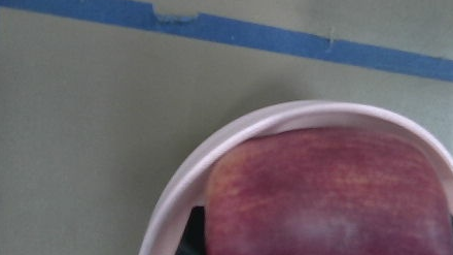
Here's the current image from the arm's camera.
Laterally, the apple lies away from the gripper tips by 1 mm to the right.
